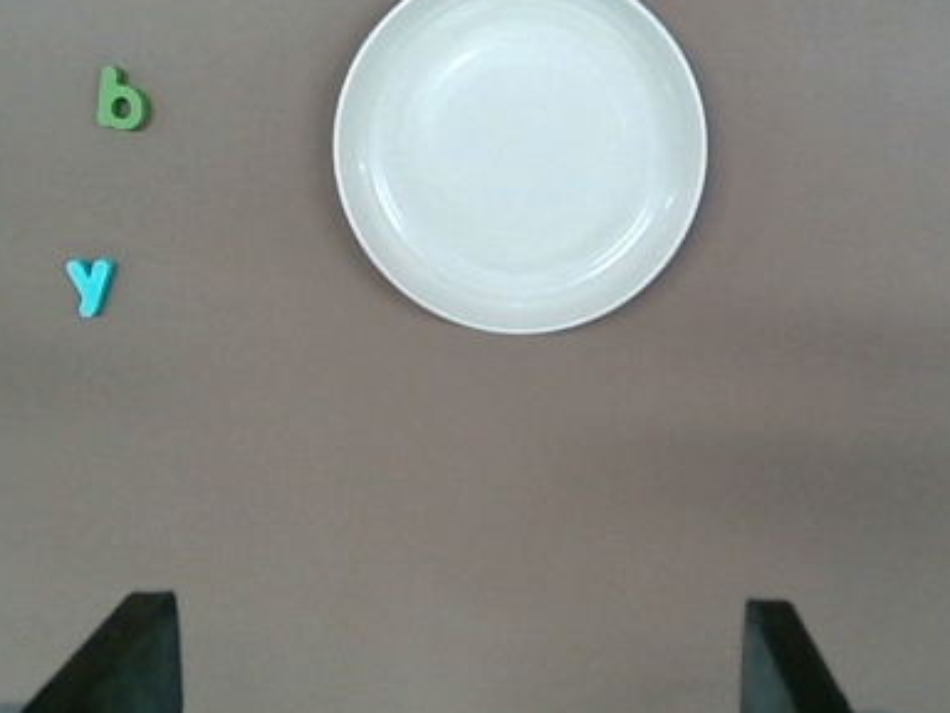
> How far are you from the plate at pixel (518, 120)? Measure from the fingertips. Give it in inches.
15.3
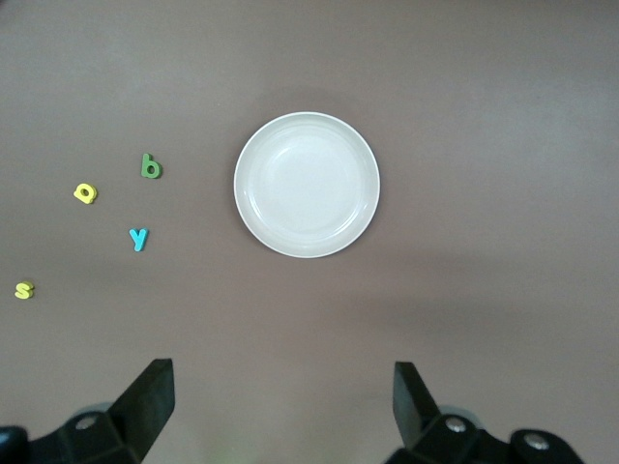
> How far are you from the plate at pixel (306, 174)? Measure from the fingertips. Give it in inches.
15.3
